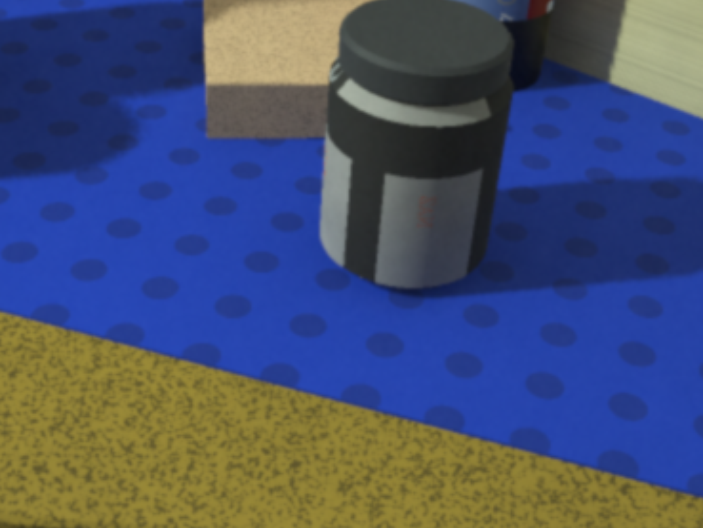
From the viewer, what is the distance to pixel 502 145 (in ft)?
1.41

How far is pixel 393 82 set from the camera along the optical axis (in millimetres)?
396

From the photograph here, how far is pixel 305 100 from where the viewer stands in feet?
1.72

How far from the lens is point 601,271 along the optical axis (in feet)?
1.54

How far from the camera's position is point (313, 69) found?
0.53 metres
